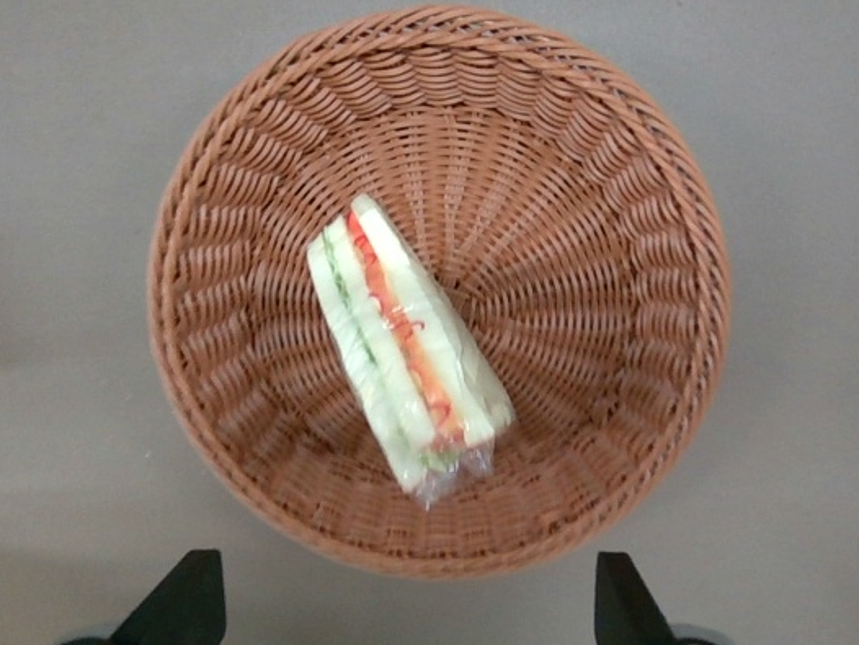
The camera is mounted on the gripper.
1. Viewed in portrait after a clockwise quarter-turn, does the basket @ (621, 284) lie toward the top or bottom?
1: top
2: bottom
2
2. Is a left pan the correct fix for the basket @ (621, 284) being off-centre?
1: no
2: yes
1
